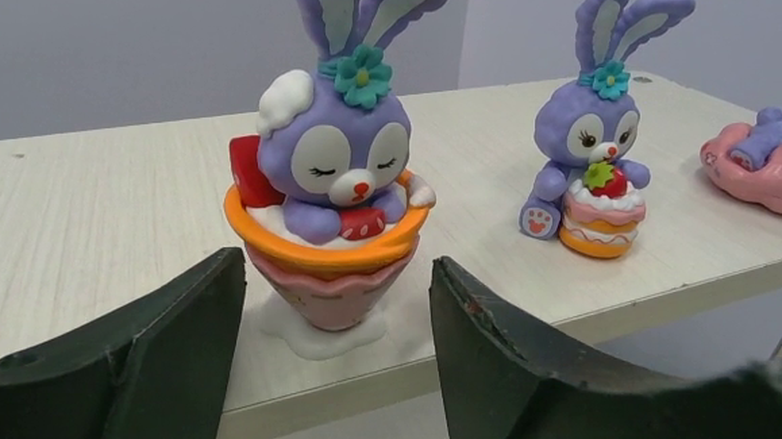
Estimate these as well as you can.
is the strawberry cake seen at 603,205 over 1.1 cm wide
Yes
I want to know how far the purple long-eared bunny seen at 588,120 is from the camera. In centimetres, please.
Estimated at 17.4 cm.
